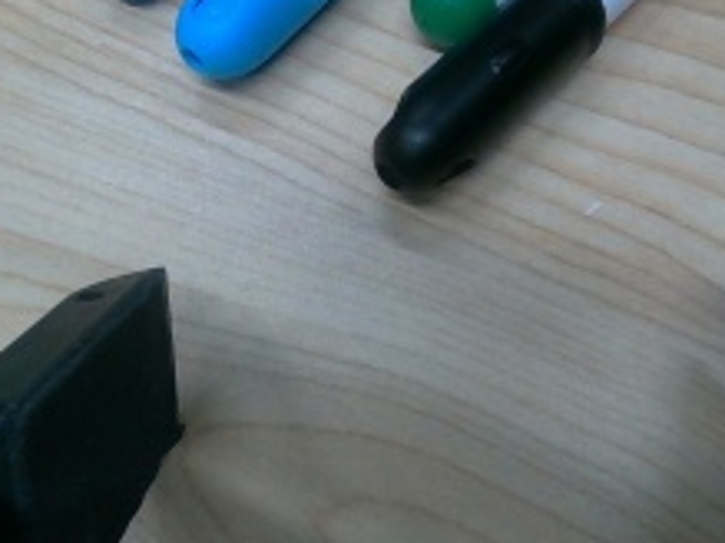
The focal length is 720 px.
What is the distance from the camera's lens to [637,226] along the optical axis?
11.4 cm

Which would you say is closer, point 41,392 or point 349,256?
point 41,392

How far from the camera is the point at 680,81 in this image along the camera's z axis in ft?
0.42

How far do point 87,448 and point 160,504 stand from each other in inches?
1.21

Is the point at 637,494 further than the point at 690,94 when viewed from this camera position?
No

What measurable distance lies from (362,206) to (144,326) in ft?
0.15

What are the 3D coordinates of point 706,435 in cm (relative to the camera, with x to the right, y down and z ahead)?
(4.8, 2.3, 9.8)

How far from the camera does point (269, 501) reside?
0.317 ft

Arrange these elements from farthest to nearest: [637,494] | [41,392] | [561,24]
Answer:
[561,24] > [637,494] > [41,392]

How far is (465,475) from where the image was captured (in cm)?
9.7

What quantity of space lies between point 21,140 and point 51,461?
8.1 centimetres

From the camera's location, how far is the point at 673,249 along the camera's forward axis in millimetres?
112

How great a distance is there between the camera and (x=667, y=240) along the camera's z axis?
11.3 centimetres

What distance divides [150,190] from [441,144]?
0.162 ft

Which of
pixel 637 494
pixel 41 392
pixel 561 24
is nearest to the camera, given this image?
pixel 41 392

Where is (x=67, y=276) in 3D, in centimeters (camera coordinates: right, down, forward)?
(-4.6, 0.1, 11.4)

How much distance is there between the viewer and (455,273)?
11.2cm

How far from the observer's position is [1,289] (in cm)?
11.4

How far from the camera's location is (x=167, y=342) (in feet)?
0.29

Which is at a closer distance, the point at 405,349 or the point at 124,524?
the point at 124,524

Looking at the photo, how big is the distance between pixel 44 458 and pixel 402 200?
71 millimetres

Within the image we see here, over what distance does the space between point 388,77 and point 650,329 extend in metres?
0.06

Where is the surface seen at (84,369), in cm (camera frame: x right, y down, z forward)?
(-2.6, 0.9, 6.9)
